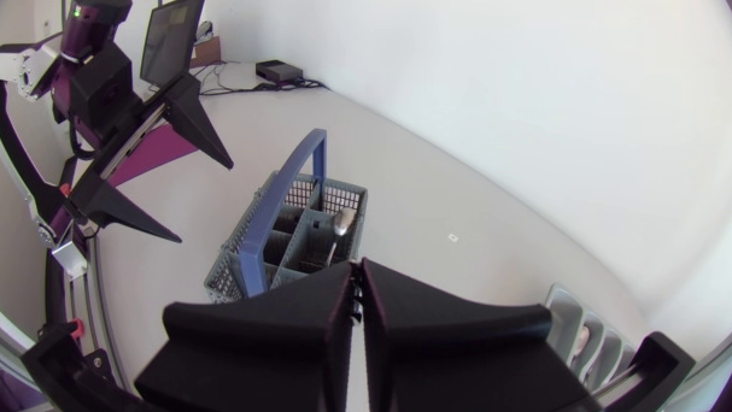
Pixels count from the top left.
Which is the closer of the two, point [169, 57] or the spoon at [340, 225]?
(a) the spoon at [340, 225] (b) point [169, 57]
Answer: a
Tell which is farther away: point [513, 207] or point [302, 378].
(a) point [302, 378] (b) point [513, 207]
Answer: b
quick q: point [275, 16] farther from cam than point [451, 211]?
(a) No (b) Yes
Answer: b
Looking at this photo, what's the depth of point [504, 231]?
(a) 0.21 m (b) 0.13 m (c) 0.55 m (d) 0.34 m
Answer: c
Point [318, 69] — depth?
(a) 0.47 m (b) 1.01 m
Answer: b
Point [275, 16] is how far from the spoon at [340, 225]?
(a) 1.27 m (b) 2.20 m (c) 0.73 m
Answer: a
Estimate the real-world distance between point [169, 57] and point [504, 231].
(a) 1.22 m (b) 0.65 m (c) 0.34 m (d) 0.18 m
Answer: a
